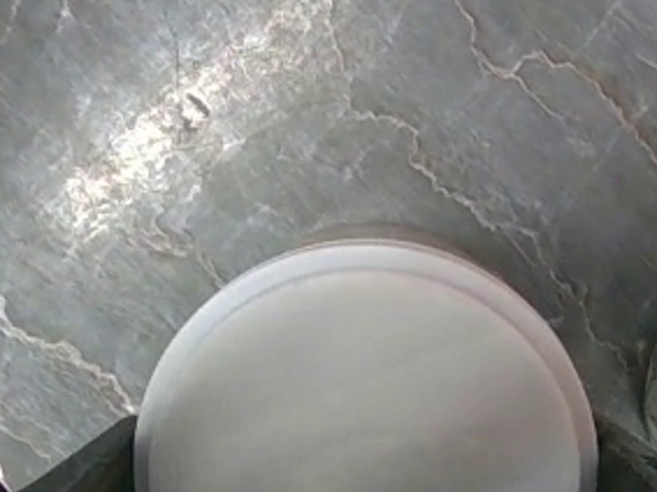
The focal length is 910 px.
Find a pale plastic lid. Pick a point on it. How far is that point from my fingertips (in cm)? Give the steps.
Where the fingertips would meet: at (367, 448), depth ≈ 14.9 cm
Pale plastic lid: at (365, 435), depth ≈ 12.4 cm
Ahead = object depth − fingertip depth = 12.4 − 14.9 = -2.5 cm
Right of the fingertips ≈ 0.0 cm
Down from the fingertips ≈ -0.5 cm
Straight-line distance = √(ahead² + right² + down²) = √((-2.5)² + 0.0² + (-0.5)²) = 2.5 cm
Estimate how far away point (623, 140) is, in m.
0.19
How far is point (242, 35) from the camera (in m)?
0.19
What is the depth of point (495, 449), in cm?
12.5
